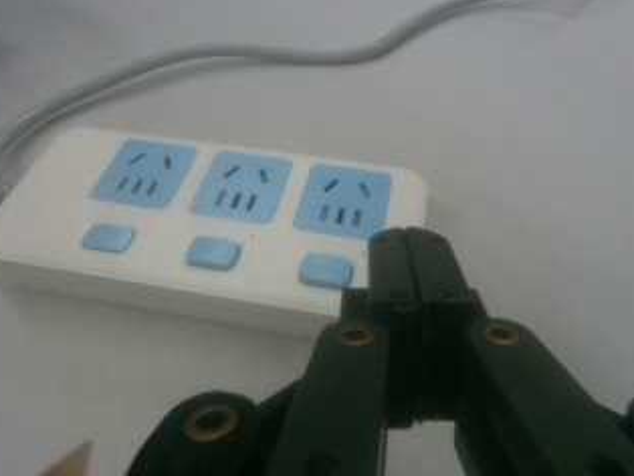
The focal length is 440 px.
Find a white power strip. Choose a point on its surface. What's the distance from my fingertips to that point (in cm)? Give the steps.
Where the fingertips would meet: at (399, 259), depth ≈ 11.2 cm
White power strip: at (208, 230), depth ≈ 16.5 cm
Forward = object depth - fingertip depth = 16.5 - 11.2 = 5.3 cm
Right of the fingertips ≈ -6.7 cm
Down from the fingertips ≈ -0.8 cm
Total distance = sqrt(forward^2 + right^2 + down^2) = sqrt(5.3^2 + (-6.7)^2 + (-0.8)^2) = 8.6 cm
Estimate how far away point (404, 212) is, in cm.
17.2
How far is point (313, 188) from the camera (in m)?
0.177
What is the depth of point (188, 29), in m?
0.286
